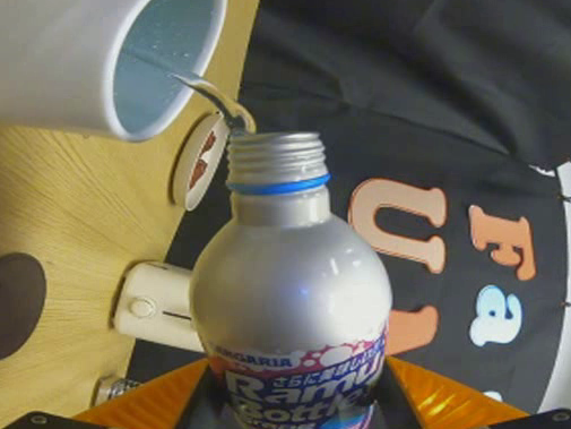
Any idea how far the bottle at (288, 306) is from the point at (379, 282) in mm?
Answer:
Approx. 30 mm.
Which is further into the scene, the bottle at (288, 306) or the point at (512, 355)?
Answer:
The point at (512, 355).
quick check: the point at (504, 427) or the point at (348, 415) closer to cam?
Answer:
The point at (504, 427).
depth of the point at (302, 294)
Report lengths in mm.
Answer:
Approx. 94 mm.
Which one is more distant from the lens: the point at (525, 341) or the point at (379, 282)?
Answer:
The point at (525, 341).
